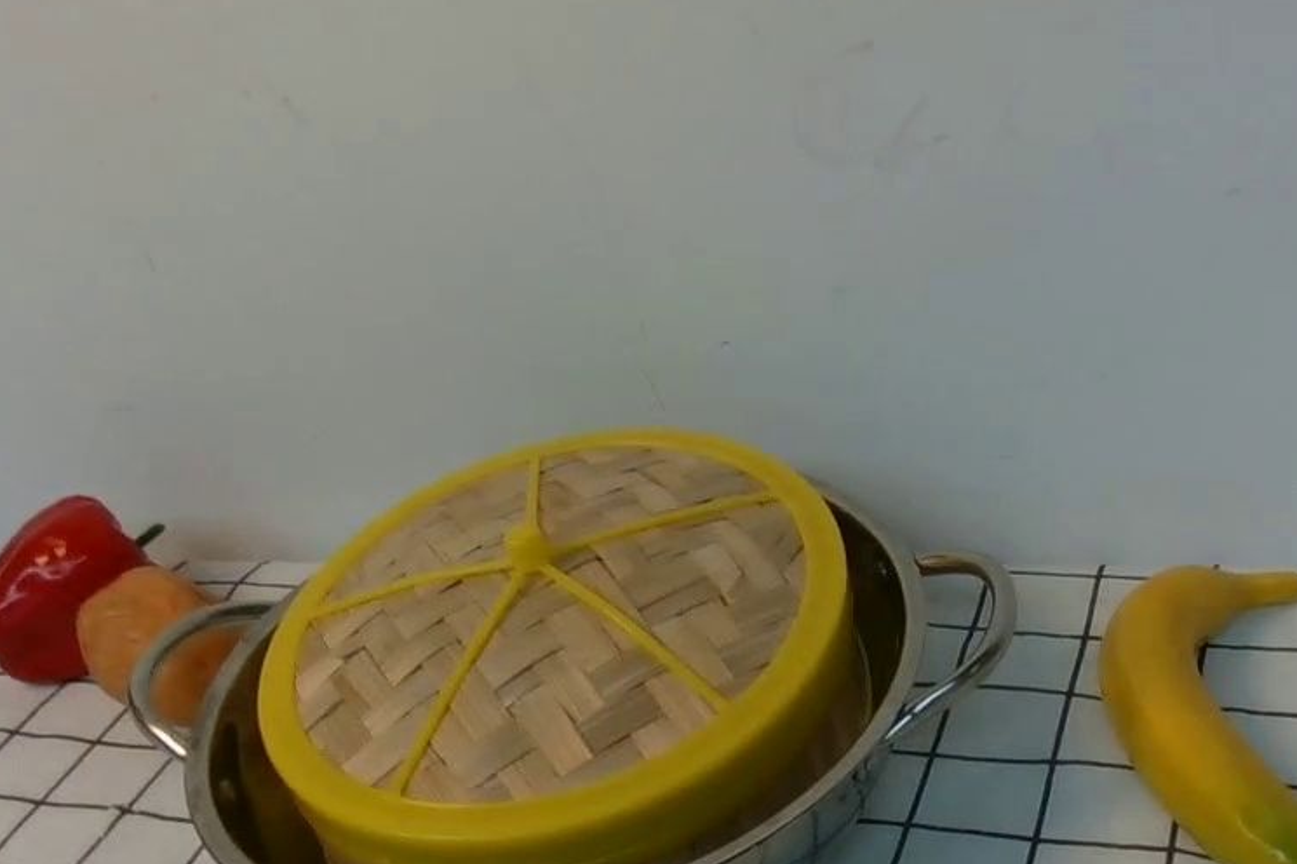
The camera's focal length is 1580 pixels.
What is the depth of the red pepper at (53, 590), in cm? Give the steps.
Real size ≈ 9.3 cm
Endpoints: (7, 673), (102, 505)
Apparent size = √((102 − 7)² + (673 − 505)²) = 193 px
Depth = focal length × real size ÷ apparent size = 1580 × 9.3 ÷ 193 = 76.1 cm
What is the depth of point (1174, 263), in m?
0.61
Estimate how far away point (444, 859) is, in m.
0.52
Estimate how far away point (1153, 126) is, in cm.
58.2
